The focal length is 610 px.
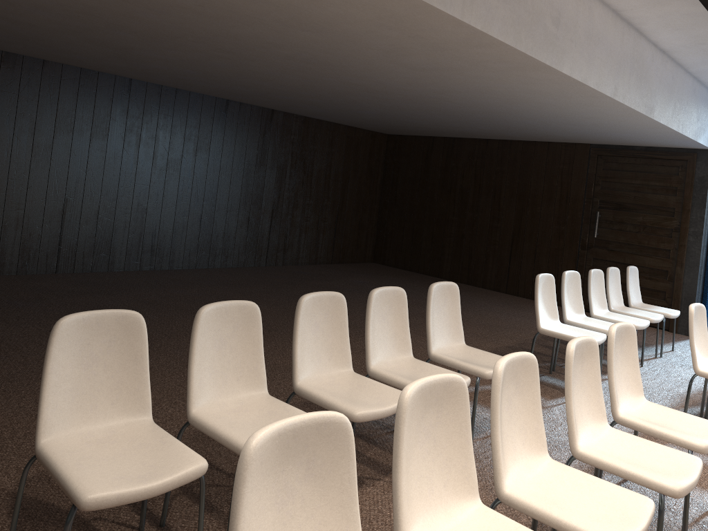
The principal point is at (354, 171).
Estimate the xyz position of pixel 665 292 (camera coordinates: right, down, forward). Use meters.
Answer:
(4.20, 1.62, 8.17)

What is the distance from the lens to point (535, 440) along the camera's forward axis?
8.06 feet

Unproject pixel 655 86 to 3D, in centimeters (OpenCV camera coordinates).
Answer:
(296, -84, 597)

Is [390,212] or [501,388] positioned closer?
[501,388]

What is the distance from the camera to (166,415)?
3583 mm

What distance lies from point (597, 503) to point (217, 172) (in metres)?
7.25

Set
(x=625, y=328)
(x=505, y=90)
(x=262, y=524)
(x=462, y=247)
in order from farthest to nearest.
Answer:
(x=462, y=247) → (x=505, y=90) → (x=625, y=328) → (x=262, y=524)

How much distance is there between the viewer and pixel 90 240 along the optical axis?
7.45m

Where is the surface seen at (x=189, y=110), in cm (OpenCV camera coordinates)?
(-226, -84, 834)

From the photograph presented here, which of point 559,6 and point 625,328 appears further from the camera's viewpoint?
point 559,6

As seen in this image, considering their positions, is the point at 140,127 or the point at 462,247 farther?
the point at 462,247

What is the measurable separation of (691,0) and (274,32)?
3.14 m

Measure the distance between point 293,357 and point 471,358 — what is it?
1.42m

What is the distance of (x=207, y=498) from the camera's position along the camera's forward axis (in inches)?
108

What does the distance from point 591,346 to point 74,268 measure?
249 inches

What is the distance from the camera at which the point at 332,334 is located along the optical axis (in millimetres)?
3282

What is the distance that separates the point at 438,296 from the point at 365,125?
646 centimetres

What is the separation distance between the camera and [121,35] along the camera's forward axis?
495 centimetres

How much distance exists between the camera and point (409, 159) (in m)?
11.2

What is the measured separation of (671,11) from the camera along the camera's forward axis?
4.86 metres

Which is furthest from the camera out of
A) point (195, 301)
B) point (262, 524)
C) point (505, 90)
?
point (195, 301)

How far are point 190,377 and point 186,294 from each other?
14.9ft

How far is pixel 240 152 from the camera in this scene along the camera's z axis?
9035 millimetres
